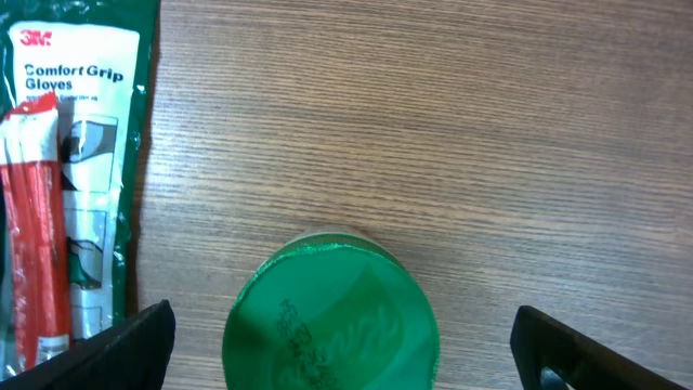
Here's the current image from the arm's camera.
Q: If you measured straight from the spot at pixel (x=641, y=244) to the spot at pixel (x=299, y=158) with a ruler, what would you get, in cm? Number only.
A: 19.4
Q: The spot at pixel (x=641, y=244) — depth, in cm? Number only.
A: 19.2
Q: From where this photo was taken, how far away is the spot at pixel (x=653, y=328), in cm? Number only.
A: 19.1
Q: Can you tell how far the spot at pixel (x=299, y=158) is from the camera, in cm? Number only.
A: 19.0
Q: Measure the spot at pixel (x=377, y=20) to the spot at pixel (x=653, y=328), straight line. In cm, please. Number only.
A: 22.8
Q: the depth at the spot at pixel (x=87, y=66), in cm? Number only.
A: 17.7
